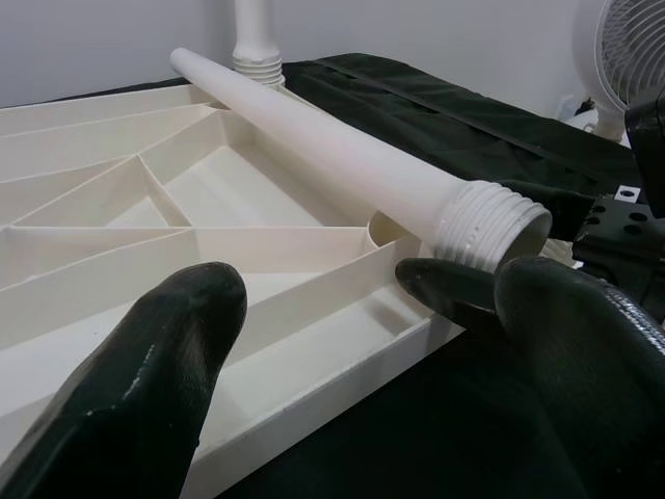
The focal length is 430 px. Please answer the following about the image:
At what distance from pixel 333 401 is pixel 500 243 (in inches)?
3.43

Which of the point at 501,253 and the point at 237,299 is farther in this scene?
the point at 501,253

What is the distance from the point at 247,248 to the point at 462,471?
13.9 cm

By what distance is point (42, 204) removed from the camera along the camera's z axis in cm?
24.5

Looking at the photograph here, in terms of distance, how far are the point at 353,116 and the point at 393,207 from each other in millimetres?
270

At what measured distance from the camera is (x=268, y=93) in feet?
0.94

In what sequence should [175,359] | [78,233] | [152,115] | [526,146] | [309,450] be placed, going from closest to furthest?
[175,359] < [309,450] < [78,233] < [152,115] < [526,146]

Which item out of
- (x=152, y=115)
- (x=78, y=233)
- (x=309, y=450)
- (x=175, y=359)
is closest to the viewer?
(x=175, y=359)

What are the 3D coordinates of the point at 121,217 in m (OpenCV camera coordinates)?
(-0.135, -0.019, 0.262)

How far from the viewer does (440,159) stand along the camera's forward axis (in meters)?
0.38

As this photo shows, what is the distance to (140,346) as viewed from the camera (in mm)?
62

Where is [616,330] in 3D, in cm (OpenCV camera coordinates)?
(4.5, 1.3, 6.7)

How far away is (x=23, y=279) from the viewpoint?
19.6 cm

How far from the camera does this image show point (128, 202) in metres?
0.27

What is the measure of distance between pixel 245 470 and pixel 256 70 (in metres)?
0.34

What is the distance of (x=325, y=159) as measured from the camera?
0.24 m

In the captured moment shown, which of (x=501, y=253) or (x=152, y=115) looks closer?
(x=501, y=253)

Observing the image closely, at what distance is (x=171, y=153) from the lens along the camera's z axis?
305mm

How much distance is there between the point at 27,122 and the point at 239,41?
0.19 m

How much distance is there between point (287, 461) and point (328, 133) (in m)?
0.17

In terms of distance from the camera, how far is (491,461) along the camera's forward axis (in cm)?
16.0

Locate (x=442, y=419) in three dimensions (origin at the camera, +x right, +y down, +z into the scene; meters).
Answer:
(0.043, 0.070, 0.172)

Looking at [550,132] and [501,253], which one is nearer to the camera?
[501,253]
